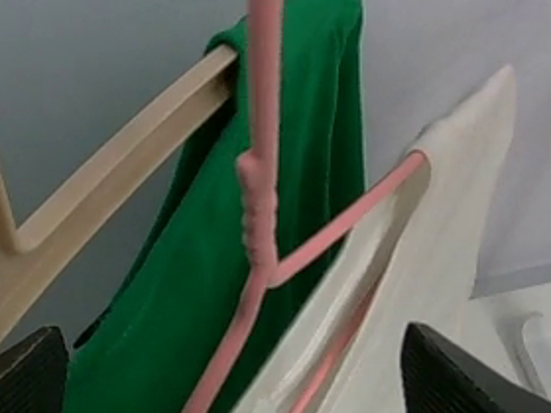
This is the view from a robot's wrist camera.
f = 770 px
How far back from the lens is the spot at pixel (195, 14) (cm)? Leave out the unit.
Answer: 38
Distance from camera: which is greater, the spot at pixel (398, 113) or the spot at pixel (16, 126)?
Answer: spot at pixel (398, 113)
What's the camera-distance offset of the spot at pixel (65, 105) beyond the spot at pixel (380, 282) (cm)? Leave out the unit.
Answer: 13
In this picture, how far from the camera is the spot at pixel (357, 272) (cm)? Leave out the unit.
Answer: 25
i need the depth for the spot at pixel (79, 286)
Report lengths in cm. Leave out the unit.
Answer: 53
